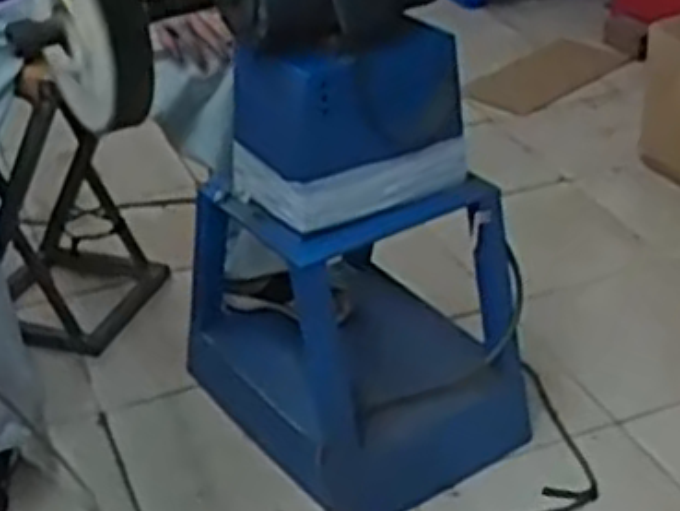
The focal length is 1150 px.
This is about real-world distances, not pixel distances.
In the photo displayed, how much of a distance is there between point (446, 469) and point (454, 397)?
0.376 ft

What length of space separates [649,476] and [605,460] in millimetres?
75

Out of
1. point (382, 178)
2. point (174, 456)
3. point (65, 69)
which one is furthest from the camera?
point (174, 456)

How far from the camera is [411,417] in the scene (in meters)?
1.810

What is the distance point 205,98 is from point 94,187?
597 mm

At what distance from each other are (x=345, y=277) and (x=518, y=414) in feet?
1.317

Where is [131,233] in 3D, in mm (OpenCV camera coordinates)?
(-433, -46, 2407)

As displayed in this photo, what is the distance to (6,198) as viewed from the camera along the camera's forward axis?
82.30 inches

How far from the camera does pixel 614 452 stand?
1.904 m

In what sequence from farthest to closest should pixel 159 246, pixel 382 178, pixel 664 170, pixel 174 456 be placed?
pixel 664 170 → pixel 159 246 → pixel 174 456 → pixel 382 178

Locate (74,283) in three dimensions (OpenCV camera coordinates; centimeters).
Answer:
(-55.2, 5.8, 241.2)

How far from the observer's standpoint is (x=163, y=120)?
6.381ft

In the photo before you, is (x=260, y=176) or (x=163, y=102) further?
(x=163, y=102)

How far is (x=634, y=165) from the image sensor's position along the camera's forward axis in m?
2.712

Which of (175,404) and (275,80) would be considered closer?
(275,80)

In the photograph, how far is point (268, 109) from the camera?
1.623 metres

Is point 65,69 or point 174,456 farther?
point 174,456

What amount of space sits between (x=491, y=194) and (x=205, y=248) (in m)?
0.509

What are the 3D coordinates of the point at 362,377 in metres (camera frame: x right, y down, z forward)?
(0.035, 0.190, 1.799)

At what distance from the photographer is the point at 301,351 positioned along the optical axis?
1808 millimetres

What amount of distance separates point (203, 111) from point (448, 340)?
0.552m

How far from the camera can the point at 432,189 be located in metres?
1.727

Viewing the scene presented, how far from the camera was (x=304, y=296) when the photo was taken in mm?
1799
